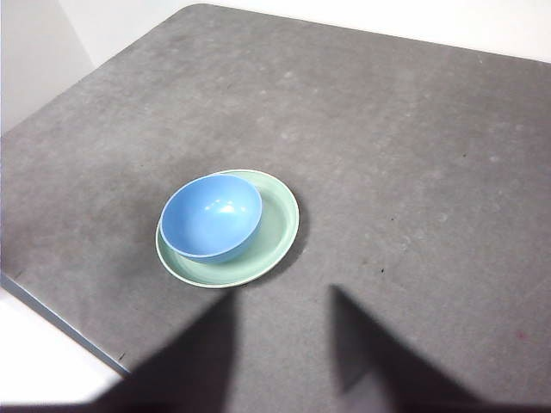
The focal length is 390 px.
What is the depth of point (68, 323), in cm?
49.5
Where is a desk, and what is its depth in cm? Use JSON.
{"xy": [386, 156], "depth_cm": 60.8}
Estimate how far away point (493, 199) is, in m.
0.535
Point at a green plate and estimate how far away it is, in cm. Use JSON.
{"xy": [276, 227], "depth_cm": 54.0}
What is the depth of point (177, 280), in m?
0.517
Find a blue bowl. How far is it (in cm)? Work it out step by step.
Pixel: (212, 216)
Edges: (161, 218), (259, 218)
Size in pixels = 259 - 161 = 98 px
Physical size ≈ 12.9 cm
Distance from the camera = focal length · physical size / size in pixels = 390 · 12.9 / 98 = 51.3 cm
